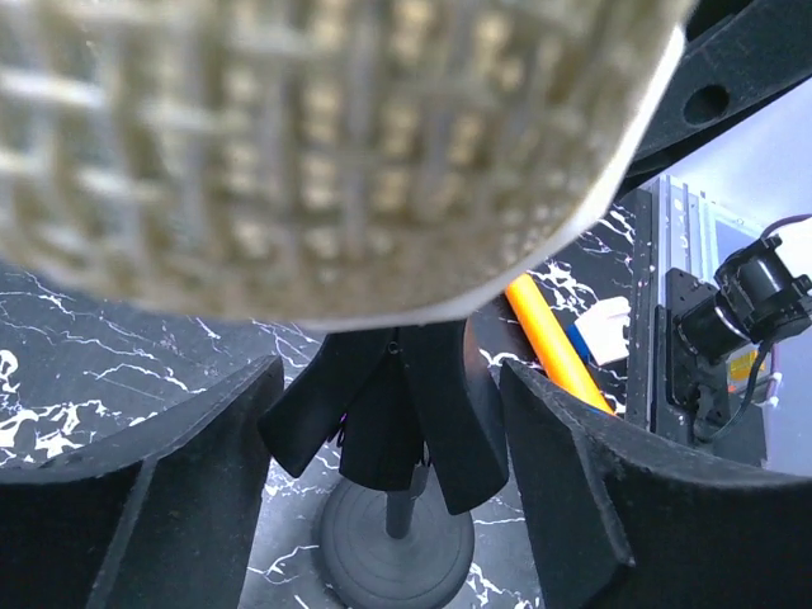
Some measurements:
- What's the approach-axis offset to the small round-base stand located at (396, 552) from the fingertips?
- About 1.3 cm.
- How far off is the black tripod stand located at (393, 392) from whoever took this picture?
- The camera is 10.1 cm from the black tripod stand located at (393, 392).
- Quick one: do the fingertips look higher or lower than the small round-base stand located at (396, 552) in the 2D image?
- The fingertips are higher in the 2D image.
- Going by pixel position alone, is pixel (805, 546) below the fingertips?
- Yes.
